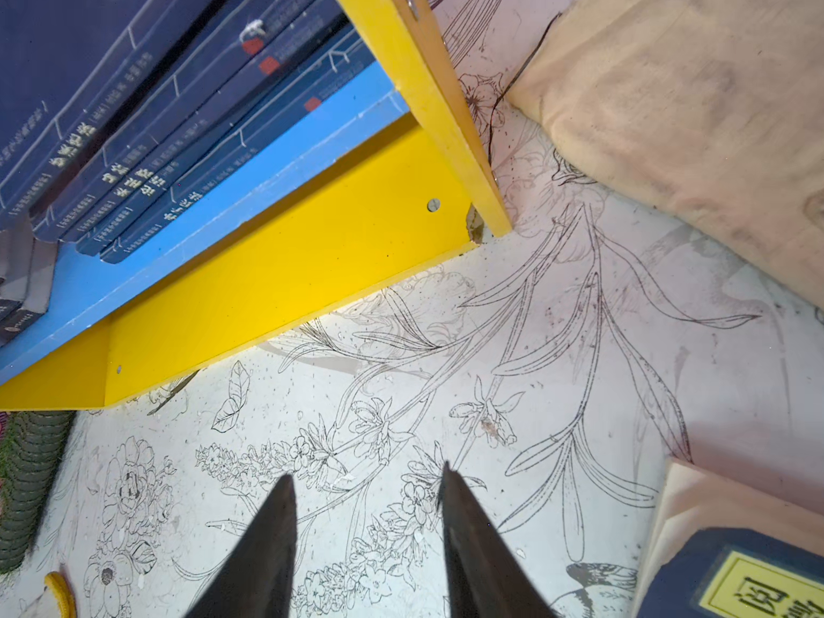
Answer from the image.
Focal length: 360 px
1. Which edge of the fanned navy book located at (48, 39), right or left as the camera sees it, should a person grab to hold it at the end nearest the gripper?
right
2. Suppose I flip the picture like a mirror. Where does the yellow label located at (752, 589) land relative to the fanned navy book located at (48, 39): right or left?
left
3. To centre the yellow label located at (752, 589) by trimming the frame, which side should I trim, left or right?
left
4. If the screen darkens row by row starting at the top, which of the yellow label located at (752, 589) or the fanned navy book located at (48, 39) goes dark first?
the fanned navy book
